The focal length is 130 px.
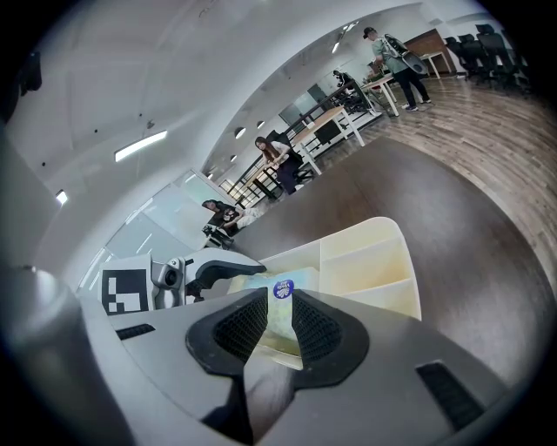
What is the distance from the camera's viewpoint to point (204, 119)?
260.1 centimetres

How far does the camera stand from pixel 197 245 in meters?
2.79

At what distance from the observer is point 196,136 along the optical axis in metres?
2.92

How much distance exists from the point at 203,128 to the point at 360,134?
3.81 m

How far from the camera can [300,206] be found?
448 mm

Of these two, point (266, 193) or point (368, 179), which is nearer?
point (368, 179)

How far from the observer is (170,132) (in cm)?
244.2

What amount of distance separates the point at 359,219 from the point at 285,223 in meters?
0.25

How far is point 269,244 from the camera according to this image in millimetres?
446

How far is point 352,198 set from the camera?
29.3cm

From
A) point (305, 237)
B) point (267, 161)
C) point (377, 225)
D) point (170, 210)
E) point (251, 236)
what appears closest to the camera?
point (377, 225)

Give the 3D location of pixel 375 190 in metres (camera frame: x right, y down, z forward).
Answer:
(0.212, -0.076, 0.250)

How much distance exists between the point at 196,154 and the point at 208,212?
3.93 meters

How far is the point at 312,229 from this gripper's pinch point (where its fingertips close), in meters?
0.24

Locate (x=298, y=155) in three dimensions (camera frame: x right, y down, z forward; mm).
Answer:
(322, -1226, 2167)

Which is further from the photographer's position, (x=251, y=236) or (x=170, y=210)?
(x=170, y=210)

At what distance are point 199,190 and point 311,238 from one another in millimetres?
4015

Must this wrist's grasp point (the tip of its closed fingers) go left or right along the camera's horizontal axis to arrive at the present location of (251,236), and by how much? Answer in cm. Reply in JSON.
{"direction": "left", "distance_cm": 13.2}

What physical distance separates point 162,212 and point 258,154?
528.4 centimetres

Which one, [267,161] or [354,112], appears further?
[354,112]

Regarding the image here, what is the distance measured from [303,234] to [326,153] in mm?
3045

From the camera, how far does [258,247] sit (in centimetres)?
48.4

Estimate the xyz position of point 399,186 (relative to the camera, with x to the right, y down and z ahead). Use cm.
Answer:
(24.1, -7.6, 20.5)

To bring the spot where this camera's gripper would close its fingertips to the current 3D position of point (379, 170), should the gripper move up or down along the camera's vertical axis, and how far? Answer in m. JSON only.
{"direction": "up", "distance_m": 0.191}

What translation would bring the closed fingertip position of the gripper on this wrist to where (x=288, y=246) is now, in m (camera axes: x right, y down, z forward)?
(0.031, 0.007, 0.255)

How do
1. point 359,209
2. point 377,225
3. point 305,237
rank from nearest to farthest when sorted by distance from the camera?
1. point 377,225
2. point 359,209
3. point 305,237

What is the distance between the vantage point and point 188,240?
8.784ft
